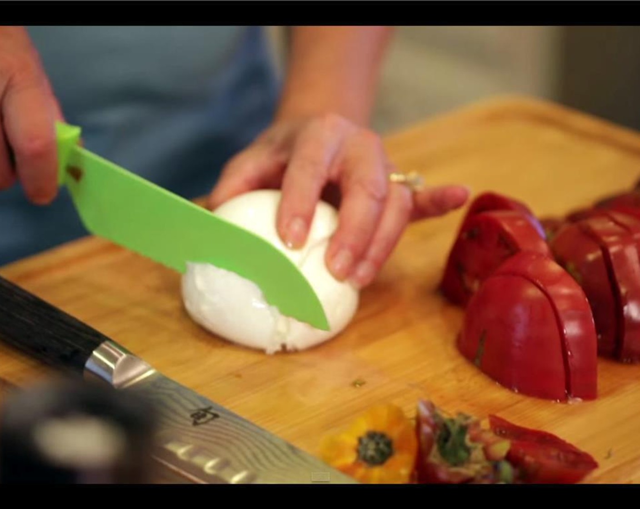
How long is the tomato slice seen at (565, 318) please?
A. 0.016 m
B. 0.035 m
C. 0.076 m
Answer: C.
Work out how far the tomato slice seen at (565, 318) is from the camera's viewpoint.
A. 0.768 m
B. 0.409 m
C. 1.445 m
D. 0.217 m
Answer: A.
the tomato wedge seen at (533, 330) how wide
A. 0.062 m
B. 0.006 m
C. 0.013 m
D. 0.029 m
Answer: A.
